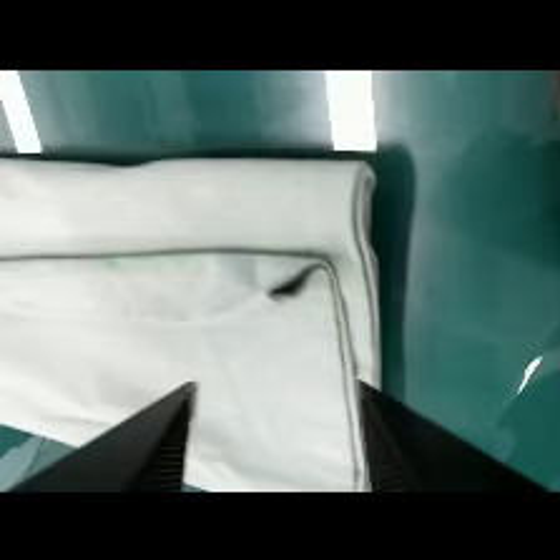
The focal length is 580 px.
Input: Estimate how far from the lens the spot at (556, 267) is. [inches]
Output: Somewhere near 8.1 inches.
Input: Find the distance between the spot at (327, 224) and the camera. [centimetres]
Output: It's roughly 22.3 centimetres from the lens.
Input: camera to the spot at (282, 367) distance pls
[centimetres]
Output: Estimated at 26.6 centimetres.
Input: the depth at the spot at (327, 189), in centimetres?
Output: The camera is 21.7 centimetres from the spot at (327, 189).
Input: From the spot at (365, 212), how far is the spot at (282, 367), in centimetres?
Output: Just about 8.7 centimetres.
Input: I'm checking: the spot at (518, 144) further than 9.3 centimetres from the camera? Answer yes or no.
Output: Yes
